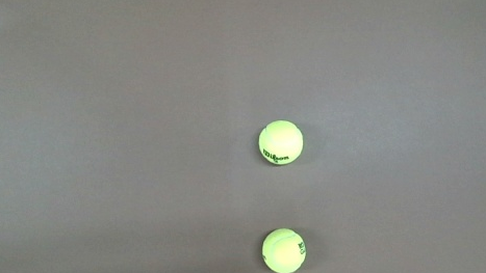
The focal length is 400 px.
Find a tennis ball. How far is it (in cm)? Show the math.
Pixel: (283, 249)
Endpoints: (262, 251), (305, 251)
Size in the image = 305 - 262 = 43 px
Actual size: about 6.5 cm
Depth = focal length * actual size / size in the image = 400 * 6.5 / 43 = 60.5 cm
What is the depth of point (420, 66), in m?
0.658
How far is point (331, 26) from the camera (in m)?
0.660
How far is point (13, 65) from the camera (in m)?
0.664
